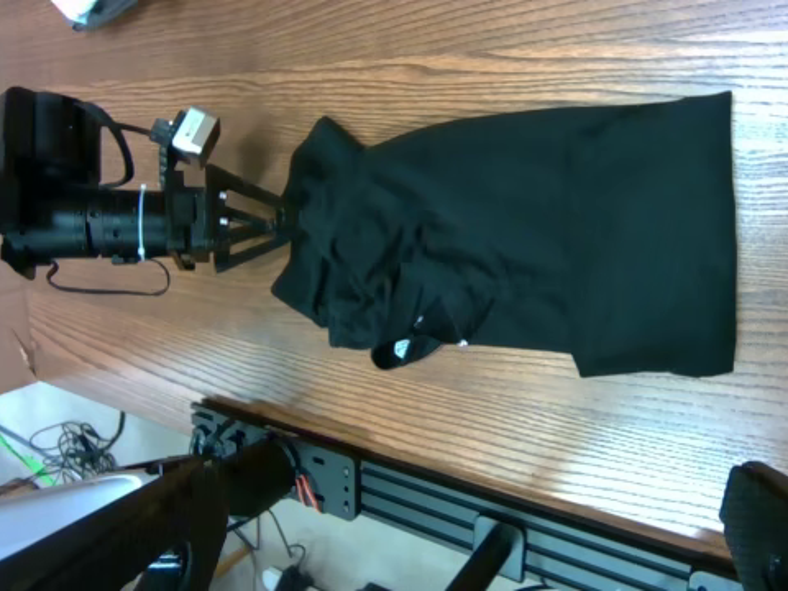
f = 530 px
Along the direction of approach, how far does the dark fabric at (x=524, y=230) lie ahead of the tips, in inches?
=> around 12.4 in
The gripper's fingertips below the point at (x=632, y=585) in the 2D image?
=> no
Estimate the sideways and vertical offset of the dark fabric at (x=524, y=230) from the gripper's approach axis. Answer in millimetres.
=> 35 mm to the right / 53 mm down
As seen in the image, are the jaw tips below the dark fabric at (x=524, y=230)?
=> yes
